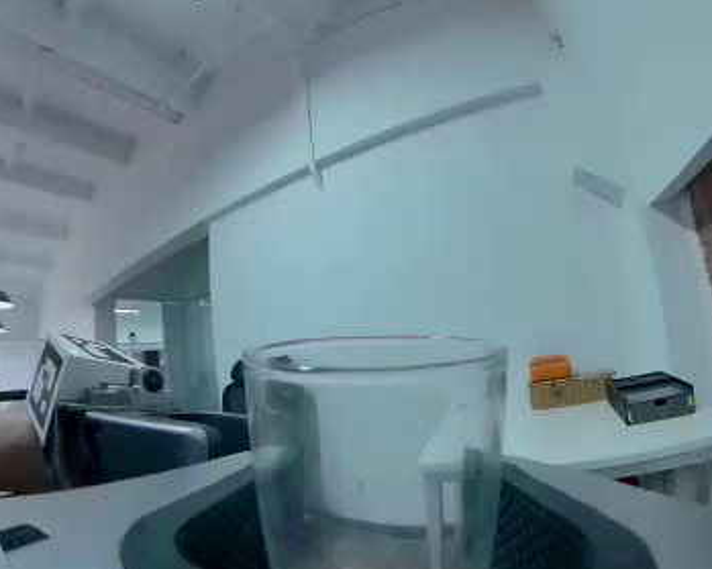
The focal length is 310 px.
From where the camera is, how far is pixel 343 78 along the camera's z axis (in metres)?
1.644

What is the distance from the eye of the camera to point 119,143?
9.672 ft

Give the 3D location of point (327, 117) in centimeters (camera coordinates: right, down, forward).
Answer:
(-17.7, -96.6, 166.9)

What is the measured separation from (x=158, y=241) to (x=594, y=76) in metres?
3.151

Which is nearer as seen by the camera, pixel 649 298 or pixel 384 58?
pixel 649 298

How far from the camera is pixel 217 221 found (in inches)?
84.91

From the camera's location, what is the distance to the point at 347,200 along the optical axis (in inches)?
62.85

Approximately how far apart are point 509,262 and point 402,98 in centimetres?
98.6

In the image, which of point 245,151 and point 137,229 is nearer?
point 245,151

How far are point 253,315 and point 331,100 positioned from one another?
53.60 inches

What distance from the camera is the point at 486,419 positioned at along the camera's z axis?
0.235 feet

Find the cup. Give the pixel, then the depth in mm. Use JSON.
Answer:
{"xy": [376, 533], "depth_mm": 67}

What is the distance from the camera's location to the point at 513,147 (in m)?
1.193

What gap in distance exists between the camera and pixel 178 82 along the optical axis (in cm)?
226.7

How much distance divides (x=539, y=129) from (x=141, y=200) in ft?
11.187

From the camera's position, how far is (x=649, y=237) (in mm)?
789

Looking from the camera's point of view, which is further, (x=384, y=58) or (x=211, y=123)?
(x=211, y=123)

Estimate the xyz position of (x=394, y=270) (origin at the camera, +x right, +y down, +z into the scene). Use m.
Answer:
(0.180, -0.067, 1.423)
